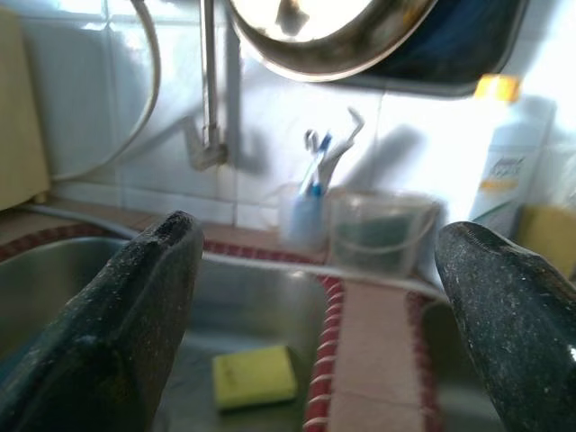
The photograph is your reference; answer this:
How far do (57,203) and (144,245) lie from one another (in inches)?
23.65

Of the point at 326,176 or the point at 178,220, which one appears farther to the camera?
the point at 326,176

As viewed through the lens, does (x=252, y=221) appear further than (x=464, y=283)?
Yes

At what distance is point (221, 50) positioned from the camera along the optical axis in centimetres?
47.3

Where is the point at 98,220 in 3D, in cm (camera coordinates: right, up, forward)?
(-27.3, -1.6, 51.5)

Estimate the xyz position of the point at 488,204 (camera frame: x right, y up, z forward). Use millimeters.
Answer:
(204, 5, 373)

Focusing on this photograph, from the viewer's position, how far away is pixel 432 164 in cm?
46.5

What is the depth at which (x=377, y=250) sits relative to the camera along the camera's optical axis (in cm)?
39.3

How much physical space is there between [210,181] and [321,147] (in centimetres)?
20.4

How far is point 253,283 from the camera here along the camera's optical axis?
466 mm

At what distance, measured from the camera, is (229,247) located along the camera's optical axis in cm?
48.2

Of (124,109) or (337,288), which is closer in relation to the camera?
(337,288)

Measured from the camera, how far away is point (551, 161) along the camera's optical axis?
1.349 feet

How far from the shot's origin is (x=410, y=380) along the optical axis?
281 mm

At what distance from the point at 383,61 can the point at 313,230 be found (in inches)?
8.32

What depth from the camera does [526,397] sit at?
0.214 ft

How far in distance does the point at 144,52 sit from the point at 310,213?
32.1cm
